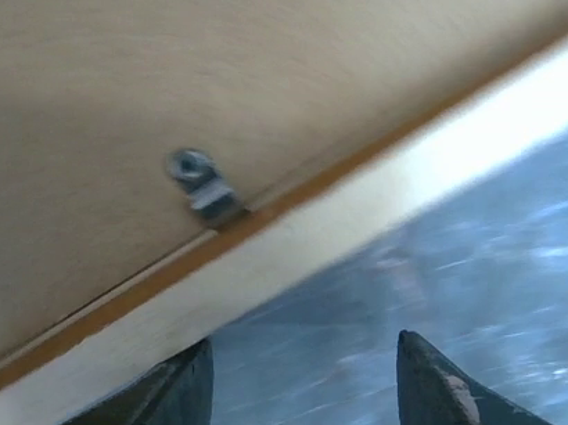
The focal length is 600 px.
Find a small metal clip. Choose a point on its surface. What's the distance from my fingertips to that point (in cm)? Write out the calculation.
Where the fingertips would meet: pixel (300, 342), depth ~ 14.9 cm
Small metal clip: pixel (215, 202), depth ~ 12.2 cm
Ahead = object depth - fingertip depth = 12.2 - 14.9 = -2.7 cm
Right of the fingertips ~ -1.7 cm
Down from the fingertips ~ -3.2 cm
Distance = sqrt(ahead**2 + right**2 + down**2) = sqrt((-2.7)**2 + (-1.7)**2 + (-3.2)**2) = 4.5 cm
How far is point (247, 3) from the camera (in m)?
0.10
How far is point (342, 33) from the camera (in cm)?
10.8
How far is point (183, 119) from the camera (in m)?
0.11
